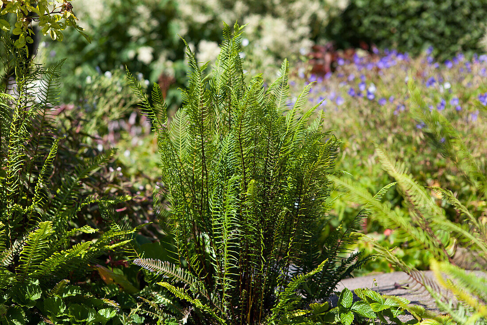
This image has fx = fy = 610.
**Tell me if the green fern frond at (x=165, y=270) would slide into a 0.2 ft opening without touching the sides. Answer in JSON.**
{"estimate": true}

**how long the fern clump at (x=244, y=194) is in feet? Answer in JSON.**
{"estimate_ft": 2.1}

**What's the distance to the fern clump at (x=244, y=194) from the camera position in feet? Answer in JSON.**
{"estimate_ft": 4.0}

